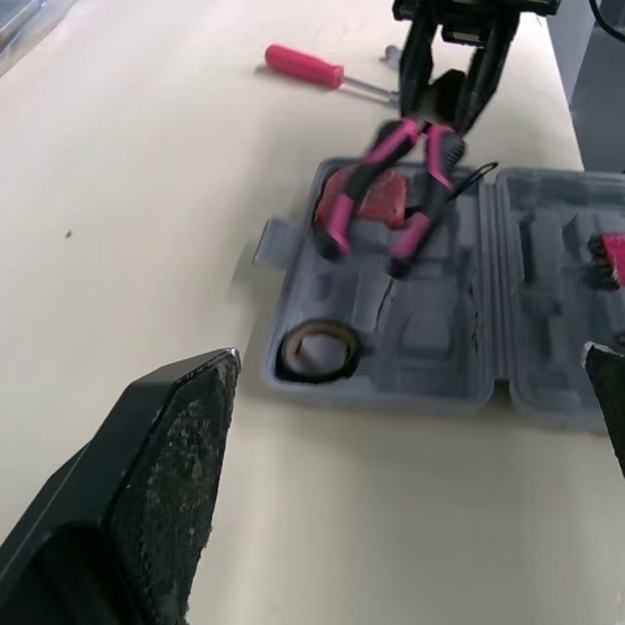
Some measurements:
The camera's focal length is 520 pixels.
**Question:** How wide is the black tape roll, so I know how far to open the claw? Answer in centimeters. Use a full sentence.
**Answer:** The breadth of the black tape roll is about 4.1 cm.

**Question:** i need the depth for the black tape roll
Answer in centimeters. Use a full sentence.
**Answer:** The black tape roll has a depth from the camera of 26.9 cm.

